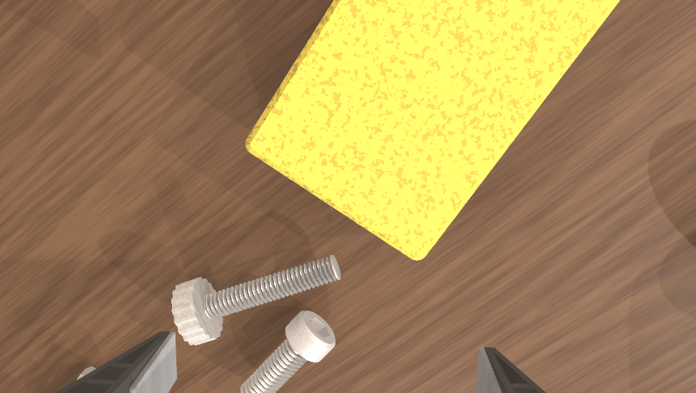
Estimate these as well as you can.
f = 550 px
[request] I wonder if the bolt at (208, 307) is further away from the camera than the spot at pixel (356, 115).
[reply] yep
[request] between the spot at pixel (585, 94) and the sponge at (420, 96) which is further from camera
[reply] the spot at pixel (585, 94)
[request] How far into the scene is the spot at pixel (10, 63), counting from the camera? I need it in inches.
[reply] approx. 7.9 inches
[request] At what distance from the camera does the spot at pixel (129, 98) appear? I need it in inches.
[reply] approx. 8.0 inches
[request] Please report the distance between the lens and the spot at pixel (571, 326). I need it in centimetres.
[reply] approx. 21.6 centimetres
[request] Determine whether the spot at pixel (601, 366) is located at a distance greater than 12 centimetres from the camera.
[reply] yep
